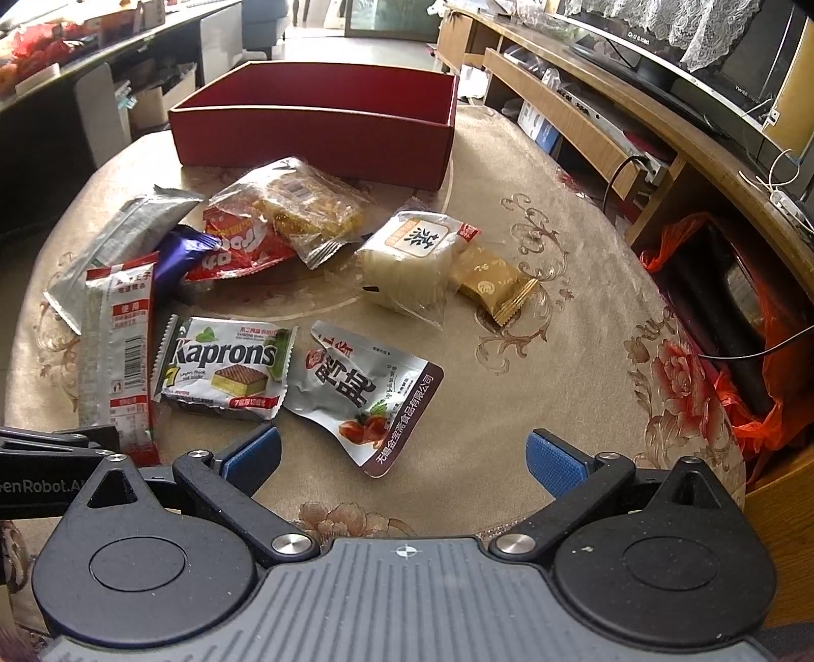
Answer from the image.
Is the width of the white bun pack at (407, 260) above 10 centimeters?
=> No.
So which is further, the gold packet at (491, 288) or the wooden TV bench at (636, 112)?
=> wooden TV bench
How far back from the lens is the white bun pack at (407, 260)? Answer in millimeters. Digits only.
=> 218
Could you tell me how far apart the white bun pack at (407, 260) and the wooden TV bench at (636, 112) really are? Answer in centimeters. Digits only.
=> 43.0
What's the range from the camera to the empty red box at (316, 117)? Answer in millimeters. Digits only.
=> 271
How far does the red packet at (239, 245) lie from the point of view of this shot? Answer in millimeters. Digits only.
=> 246
